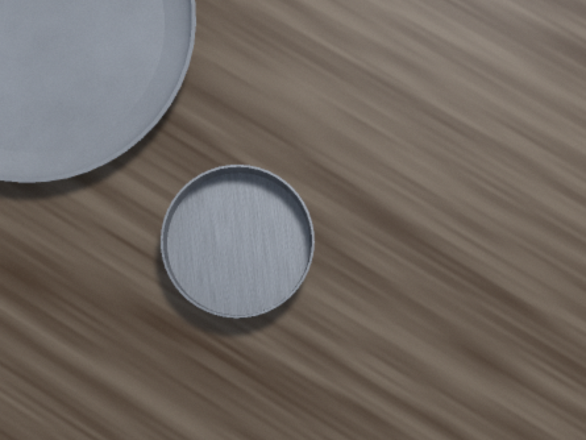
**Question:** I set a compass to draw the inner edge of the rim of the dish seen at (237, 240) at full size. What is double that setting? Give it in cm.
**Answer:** ~6.6 cm

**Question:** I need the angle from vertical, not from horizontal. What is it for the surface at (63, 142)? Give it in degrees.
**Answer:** ~88 degrees

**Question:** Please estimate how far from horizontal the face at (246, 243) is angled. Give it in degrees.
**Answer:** ~0 degrees

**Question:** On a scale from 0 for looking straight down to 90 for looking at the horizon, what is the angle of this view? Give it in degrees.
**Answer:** ~7 degrees

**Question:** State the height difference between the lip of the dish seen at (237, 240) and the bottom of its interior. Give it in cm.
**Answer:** ~1.2 cm

